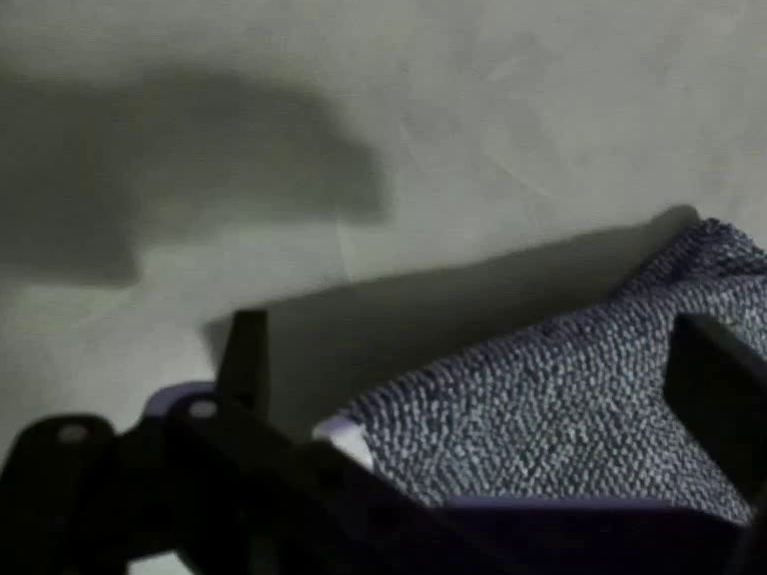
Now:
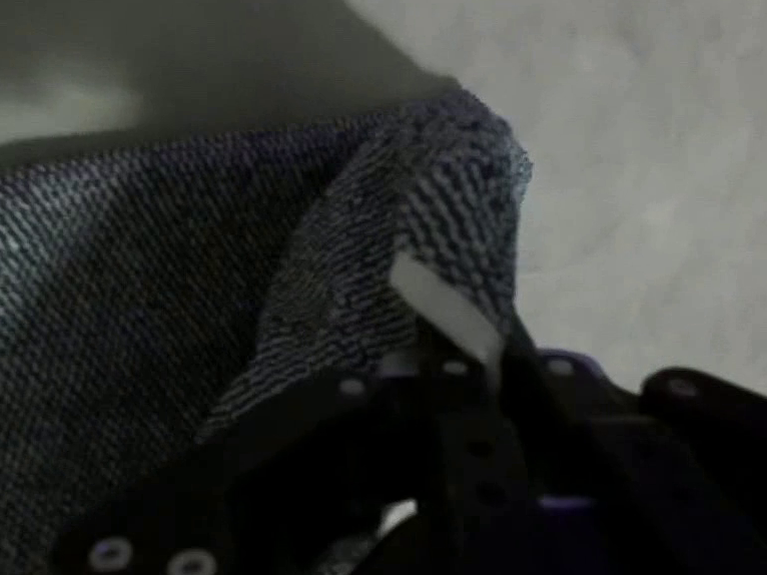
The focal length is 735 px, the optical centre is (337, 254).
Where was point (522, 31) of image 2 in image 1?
[764, 124]
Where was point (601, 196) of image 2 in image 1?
out of view
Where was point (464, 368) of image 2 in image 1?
on the gripper
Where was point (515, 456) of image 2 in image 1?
on the gripper
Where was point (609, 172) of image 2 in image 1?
out of view
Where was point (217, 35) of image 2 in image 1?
[504, 270]
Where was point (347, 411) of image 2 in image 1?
on the gripper
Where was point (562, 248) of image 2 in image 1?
out of view
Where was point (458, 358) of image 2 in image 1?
on the gripper
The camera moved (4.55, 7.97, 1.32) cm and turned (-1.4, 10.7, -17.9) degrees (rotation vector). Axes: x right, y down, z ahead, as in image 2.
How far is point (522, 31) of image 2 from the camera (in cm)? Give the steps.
Same point in image 1: (764, 124)
Lens distortion: small
Without the rotation = (764, 124) rotated by (1.4, -10.7, 17.9) degrees = (619, 224)
Parallax in y = 224 - 31 = 193 px
Pixels from centre = 224 - 254 = -30 px
Depth = (focal length * move down - pixels from centre * move ahead) / parallax = (735 * 7.97 - (-30) * 1.32) / 193 = (5857.95 - (-39.6)) / 193 = 5897.55 / 193 = 30.6 cm
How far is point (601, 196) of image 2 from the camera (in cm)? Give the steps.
Same point in image 1: out of view, so can't triangulate
Estimated depth: about 35.8 cm
